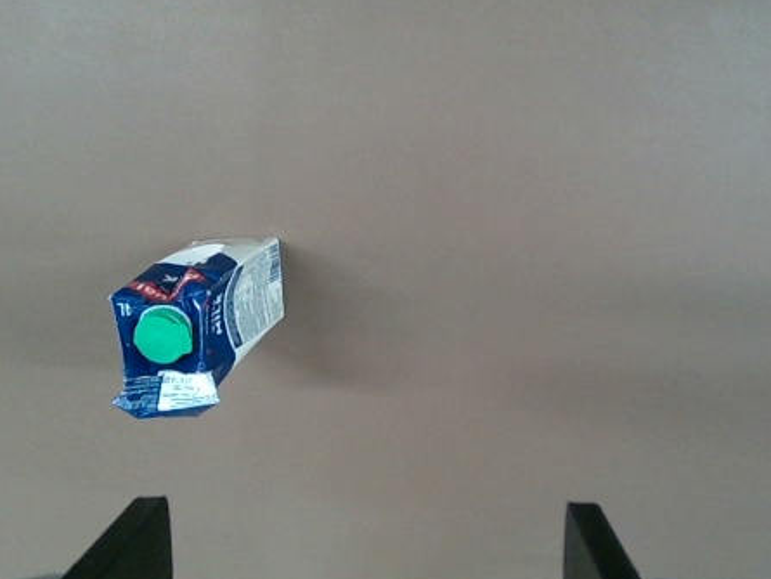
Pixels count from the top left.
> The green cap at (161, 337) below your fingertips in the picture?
No
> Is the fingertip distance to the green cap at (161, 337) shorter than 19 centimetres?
No
